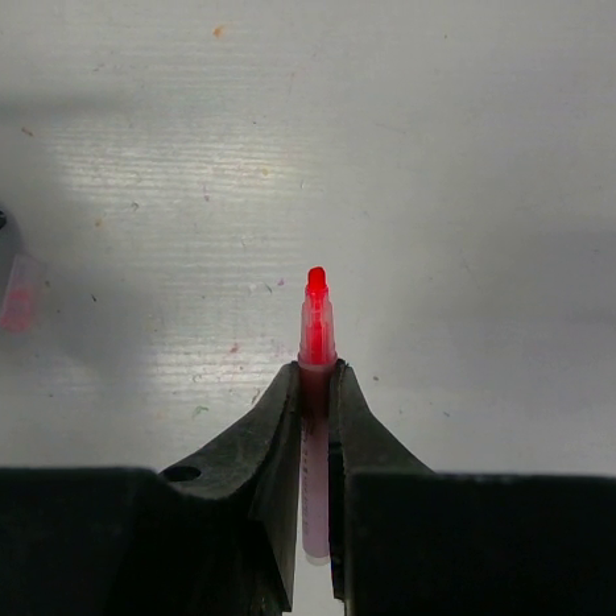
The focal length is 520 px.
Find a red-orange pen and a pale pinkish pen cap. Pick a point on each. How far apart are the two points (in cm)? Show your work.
Red-orange pen: at (318, 356), depth ≈ 13.7 cm
Pale pinkish pen cap: at (28, 271), depth ≈ 26.7 cm
Offset in the image plane ≈ 15.9 cm
Depth offset = 26.7 - 13.7 = 13.0 cm
Straight-line distance = √(offset in the image plane² + depth offset²) = √(15.9² + 13.0²) = 20.5 cm
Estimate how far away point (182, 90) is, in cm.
24.4
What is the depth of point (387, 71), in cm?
23.5
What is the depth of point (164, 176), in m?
0.25
